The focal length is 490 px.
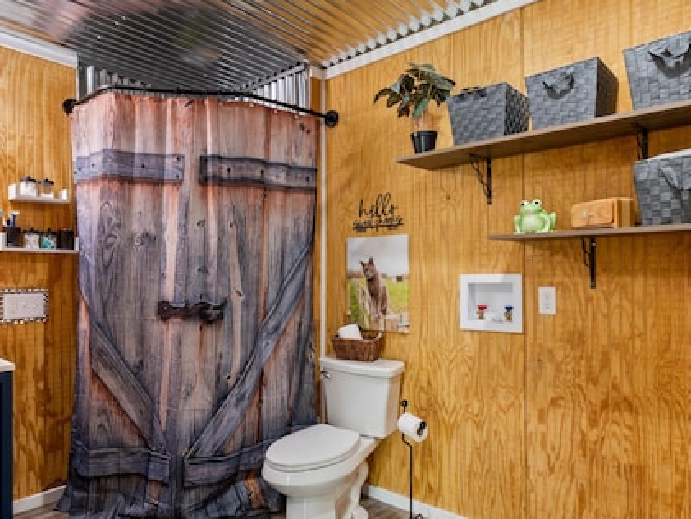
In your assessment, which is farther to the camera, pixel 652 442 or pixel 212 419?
pixel 212 419

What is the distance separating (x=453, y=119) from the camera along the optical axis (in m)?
2.22

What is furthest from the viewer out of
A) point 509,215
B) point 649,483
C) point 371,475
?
point 371,475

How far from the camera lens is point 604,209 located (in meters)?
1.81

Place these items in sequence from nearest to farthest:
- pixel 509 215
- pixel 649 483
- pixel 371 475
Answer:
pixel 649 483 → pixel 509 215 → pixel 371 475

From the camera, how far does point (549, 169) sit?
7.21 ft

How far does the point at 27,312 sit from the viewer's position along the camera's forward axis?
269 cm

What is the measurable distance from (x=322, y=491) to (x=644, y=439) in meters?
1.37

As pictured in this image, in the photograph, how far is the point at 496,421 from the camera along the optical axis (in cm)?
231

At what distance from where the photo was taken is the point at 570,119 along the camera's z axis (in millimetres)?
1895

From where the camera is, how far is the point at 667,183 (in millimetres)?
1653

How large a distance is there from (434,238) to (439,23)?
1.09 meters

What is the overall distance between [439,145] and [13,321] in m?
2.44

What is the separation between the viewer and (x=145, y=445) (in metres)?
2.50

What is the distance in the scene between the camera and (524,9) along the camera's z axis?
90.7 inches

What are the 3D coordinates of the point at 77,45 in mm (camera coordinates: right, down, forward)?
(-1470, -1171, 2801)

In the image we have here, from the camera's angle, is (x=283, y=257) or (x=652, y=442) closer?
(x=652, y=442)

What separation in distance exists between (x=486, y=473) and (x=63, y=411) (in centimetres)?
234

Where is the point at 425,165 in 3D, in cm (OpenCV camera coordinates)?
(40, -46, 248)

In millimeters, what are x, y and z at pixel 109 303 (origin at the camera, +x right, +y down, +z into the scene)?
(-1208, 227, 2525)

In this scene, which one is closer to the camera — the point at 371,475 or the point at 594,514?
the point at 594,514

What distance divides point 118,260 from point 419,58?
1882 millimetres

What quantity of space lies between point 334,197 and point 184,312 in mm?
1126
